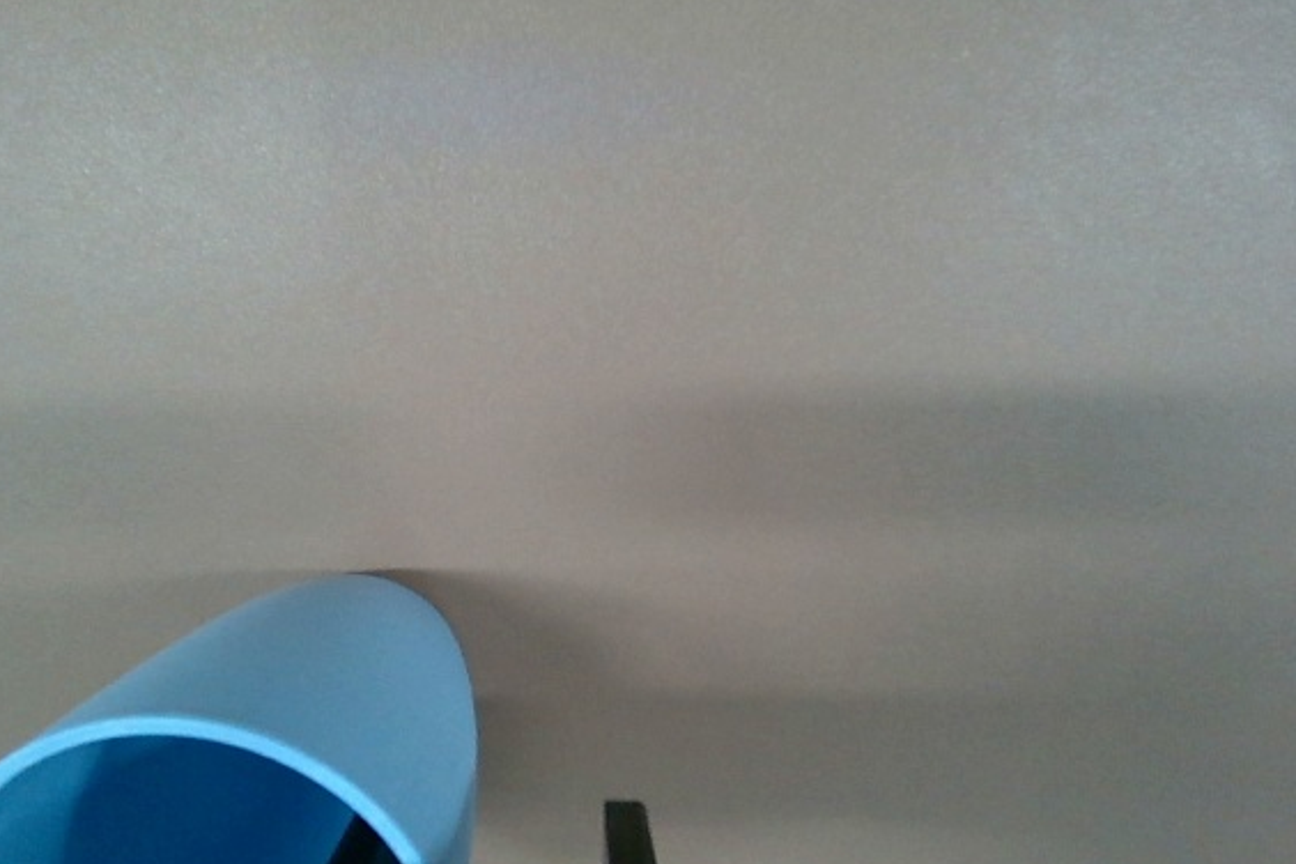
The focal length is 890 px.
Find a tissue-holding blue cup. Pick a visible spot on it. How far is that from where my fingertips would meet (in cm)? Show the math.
Where the fingertips would meet: at (507, 853), depth ≈ 16.4 cm
Tissue-holding blue cup: at (201, 791), depth ≈ 19.8 cm
Forward = object depth - fingertip depth = 19.8 - 16.4 = 3.4 cm
Right of the fingertips ≈ -7.1 cm
Down from the fingertips ≈ -0.1 cm
Straight-line distance = √(forward² + right² + down²) = √(3.4² + (-7.1)² + (-0.1)²) = 7.9 cm
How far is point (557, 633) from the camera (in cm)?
22.6
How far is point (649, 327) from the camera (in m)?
0.205
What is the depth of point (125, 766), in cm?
17.5
